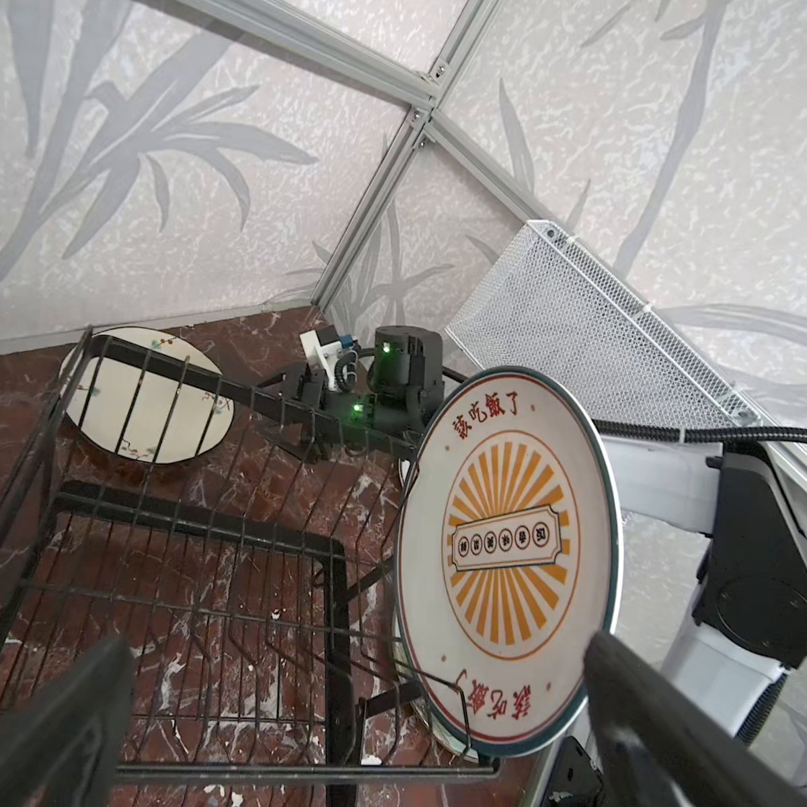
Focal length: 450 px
distance camera to the white sunburst plate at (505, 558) (cm) ... 26.9
lateral correction for the white sunburst plate (cm; positive means right) ... 8.8
